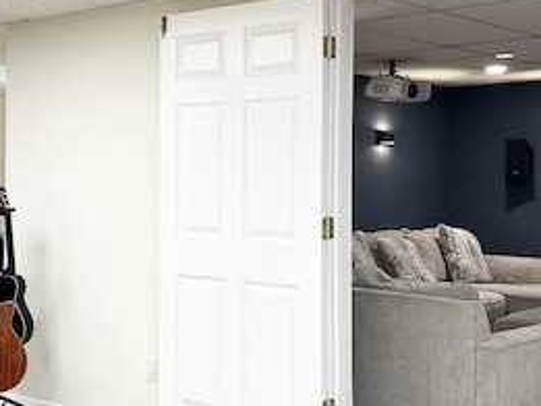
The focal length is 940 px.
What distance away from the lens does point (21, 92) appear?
524cm

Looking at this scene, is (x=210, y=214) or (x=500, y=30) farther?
(x=500, y=30)

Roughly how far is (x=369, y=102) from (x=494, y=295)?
6.97 ft

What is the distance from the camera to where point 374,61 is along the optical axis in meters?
7.30

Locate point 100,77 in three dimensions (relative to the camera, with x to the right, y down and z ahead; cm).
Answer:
(-89, -65, 484)

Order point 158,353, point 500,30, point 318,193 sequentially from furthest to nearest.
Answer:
point 500,30
point 158,353
point 318,193

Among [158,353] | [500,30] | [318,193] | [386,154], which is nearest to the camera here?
[318,193]

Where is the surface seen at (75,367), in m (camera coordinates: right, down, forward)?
(-1.04, 0.88, 5.01)

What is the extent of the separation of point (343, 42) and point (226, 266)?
1102 millimetres

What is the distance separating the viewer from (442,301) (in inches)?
165

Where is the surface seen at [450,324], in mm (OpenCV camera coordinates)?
(774, 521, 4142)

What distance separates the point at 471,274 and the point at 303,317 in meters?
4.40

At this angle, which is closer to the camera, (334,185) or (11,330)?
(334,185)

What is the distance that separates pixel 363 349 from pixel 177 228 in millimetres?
1027

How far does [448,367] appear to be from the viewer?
4143 mm

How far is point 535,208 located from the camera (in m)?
8.99

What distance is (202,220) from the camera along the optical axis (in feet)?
14.1

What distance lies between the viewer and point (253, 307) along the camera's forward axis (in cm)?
412

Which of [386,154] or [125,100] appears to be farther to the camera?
[386,154]

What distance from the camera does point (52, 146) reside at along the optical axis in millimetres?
5095

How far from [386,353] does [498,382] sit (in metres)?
0.54

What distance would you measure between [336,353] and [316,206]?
0.63 metres

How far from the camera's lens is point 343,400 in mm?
4004
